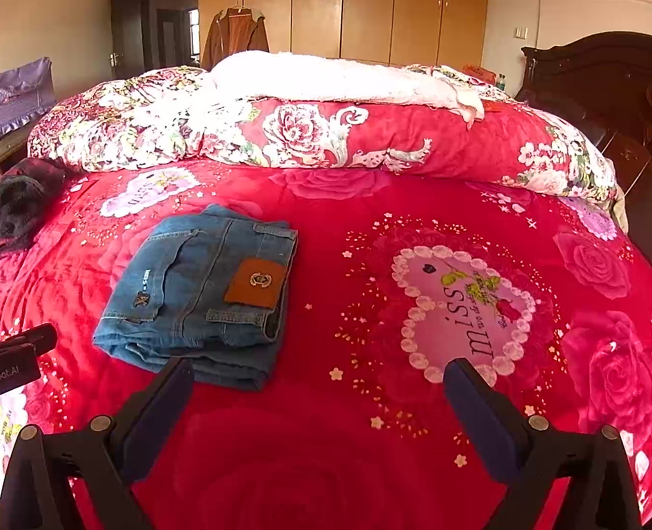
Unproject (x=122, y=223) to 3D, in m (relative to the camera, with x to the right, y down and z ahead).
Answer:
(-0.371, -0.078, 0.457)

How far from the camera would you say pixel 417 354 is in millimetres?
298

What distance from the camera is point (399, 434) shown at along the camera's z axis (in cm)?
23.2

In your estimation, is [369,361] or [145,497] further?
[369,361]

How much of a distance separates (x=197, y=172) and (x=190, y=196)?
0.13 m

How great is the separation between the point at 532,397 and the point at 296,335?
27.5 centimetres

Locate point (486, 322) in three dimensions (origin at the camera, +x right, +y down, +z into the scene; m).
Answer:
(0.199, 0.070, 0.331)

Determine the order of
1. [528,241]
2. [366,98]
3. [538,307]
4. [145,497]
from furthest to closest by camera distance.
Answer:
[366,98] → [528,241] → [538,307] → [145,497]

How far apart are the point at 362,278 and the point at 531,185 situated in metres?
0.56

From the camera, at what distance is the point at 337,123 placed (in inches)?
21.67

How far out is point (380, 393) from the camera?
264mm

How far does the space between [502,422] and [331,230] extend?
1.323 feet

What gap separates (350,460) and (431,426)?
0.08 meters

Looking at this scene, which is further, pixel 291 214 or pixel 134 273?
pixel 291 214

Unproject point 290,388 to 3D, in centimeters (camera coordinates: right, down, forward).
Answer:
(-3.3, 11.6, 26.4)

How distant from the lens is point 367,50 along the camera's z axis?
2072 millimetres

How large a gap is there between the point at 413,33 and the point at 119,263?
272.0cm

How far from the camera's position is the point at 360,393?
0.27 metres

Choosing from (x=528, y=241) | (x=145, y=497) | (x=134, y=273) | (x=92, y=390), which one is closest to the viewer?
(x=145, y=497)

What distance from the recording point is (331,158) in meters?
0.60

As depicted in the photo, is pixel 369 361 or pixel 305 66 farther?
pixel 305 66

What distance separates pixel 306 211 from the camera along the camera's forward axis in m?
0.49

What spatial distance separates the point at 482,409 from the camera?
0.252 ft
